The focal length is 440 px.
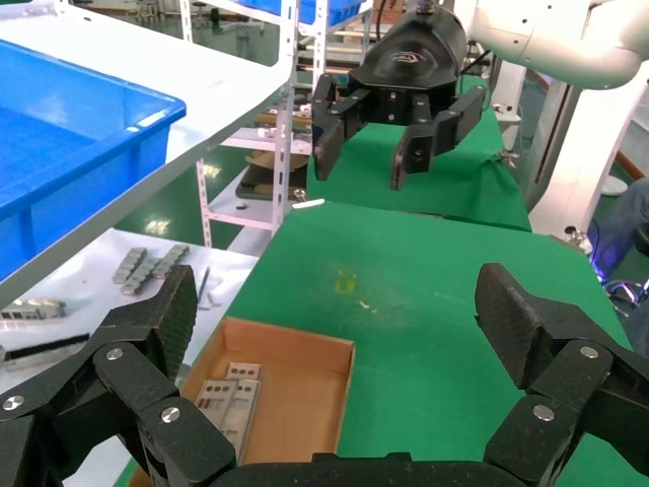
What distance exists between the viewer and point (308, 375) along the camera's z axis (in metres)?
0.58

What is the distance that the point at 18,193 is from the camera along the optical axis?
26.3cm

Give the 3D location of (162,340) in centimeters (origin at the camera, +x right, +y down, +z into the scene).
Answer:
(-4.3, 2.6, 11.6)

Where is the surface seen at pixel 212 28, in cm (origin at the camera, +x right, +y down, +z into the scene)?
(-128.0, -244.7, 498.4)

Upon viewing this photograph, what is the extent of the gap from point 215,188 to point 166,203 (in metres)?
0.27

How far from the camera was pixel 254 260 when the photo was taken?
3.135ft

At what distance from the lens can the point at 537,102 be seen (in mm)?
4039

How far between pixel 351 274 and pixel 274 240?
0.17m

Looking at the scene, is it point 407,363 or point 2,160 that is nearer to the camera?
point 2,160

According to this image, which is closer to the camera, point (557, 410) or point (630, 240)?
point (557, 410)

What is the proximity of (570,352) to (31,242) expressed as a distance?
318mm

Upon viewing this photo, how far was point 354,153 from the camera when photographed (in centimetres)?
139.7

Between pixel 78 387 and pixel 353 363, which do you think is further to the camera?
pixel 353 363

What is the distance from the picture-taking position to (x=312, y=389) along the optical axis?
0.56 m

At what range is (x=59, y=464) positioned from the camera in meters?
0.09

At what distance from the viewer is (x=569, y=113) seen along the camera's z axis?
1713 mm

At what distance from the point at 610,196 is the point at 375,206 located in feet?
7.46

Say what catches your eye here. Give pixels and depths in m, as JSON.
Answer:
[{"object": "box", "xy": [299, 370], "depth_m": 0.583}]
